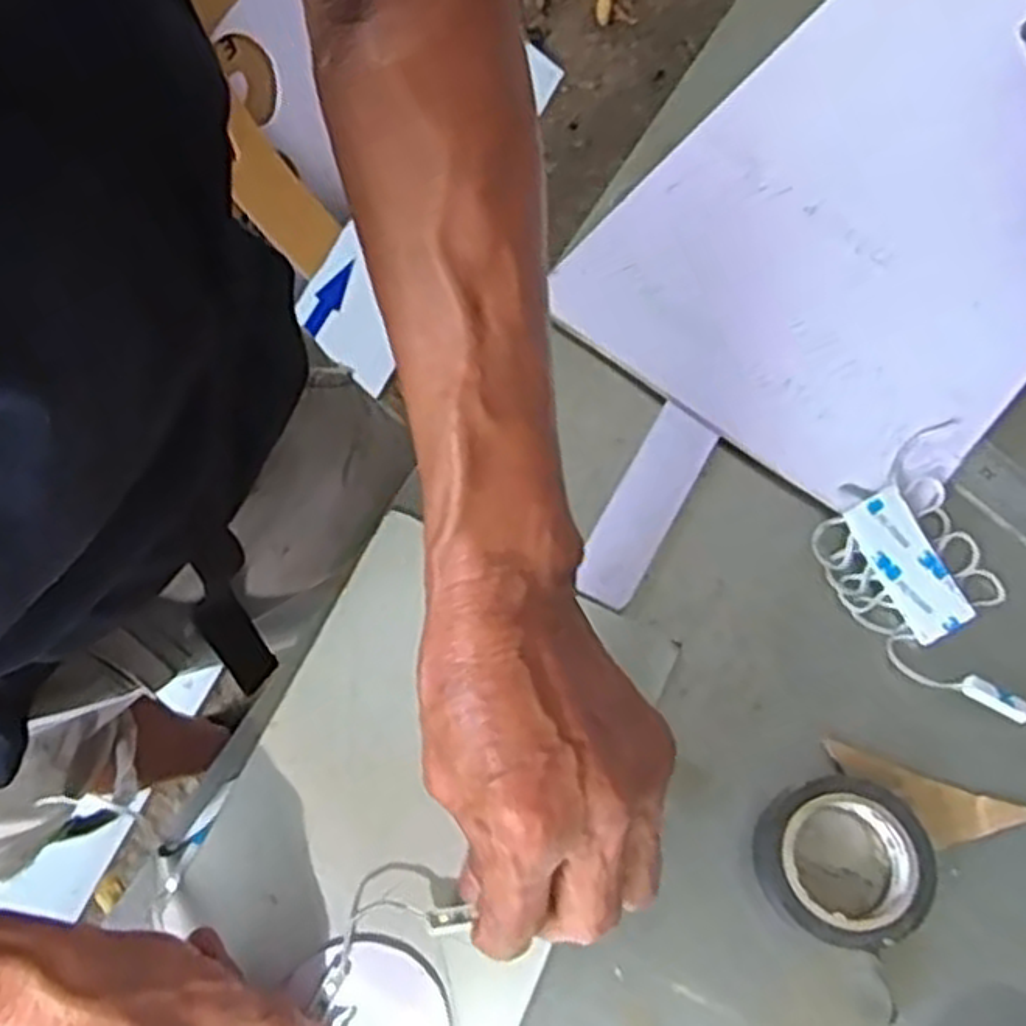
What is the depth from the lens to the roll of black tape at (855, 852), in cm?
39.0
